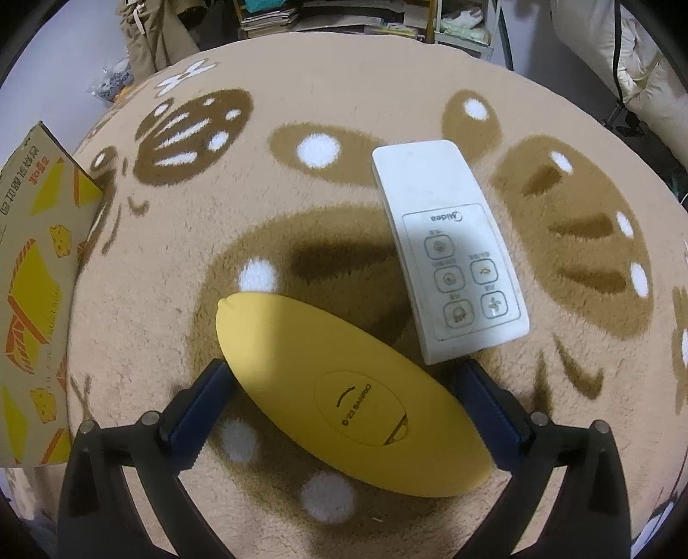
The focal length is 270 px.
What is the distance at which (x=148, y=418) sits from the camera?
6.2cm

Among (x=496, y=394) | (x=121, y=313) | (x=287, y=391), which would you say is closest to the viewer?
(x=496, y=394)

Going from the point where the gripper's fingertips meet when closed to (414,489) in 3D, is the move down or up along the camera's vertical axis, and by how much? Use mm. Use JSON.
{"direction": "down", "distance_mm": 44}

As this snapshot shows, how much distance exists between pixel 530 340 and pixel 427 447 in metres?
0.067

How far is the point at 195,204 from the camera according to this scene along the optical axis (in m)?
0.135

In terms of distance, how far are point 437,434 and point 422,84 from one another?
235 millimetres

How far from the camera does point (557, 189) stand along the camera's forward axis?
12.1 centimetres

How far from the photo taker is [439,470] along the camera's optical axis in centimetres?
8.0

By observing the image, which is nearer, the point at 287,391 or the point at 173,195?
the point at 287,391

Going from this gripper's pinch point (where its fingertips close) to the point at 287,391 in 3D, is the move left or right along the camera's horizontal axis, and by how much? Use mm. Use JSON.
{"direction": "left", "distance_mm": 23}

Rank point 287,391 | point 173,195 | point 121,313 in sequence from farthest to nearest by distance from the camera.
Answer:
point 173,195, point 121,313, point 287,391

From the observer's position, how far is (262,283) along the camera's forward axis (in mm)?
118

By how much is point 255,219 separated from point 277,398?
0.087 meters

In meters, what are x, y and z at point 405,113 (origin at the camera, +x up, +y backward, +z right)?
(0.115, -0.147, 0.042)

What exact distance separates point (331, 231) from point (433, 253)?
4.9cm

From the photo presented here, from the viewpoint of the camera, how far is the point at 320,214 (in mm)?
128

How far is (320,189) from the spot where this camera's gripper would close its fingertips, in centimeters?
8.8

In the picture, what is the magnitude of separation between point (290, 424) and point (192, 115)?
9.39 inches

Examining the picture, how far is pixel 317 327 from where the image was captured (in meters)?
0.105

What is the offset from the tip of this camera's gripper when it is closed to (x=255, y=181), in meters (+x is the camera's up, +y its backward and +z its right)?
(0.096, -0.007, -0.050)

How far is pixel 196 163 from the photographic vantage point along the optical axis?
147 mm

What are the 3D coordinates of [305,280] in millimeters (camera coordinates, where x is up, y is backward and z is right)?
(2, -118, -17)

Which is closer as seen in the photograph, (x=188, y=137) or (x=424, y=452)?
(x=424, y=452)

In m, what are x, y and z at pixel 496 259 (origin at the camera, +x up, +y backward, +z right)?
(0.011, -0.098, 0.065)

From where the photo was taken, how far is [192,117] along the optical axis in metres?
0.164

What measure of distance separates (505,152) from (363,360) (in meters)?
0.154

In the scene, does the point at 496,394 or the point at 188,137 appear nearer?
the point at 496,394
